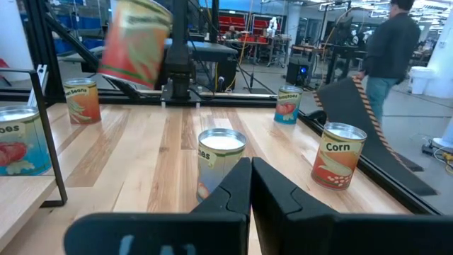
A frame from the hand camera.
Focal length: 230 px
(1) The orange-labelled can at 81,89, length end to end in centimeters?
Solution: 10.6 cm
